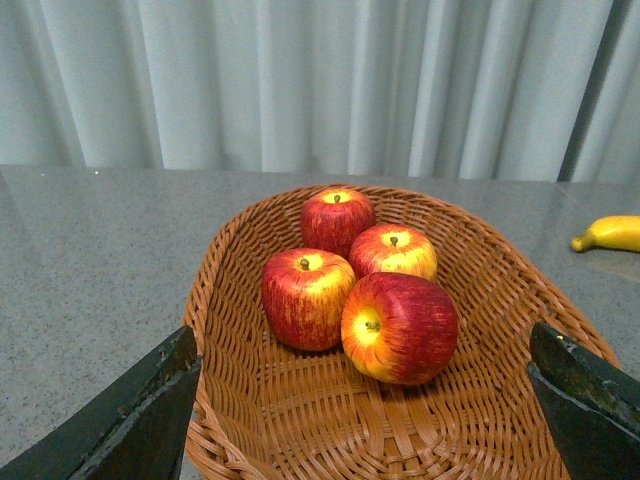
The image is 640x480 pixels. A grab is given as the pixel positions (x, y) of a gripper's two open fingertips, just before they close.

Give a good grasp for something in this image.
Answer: [[341, 301], [454, 364]]

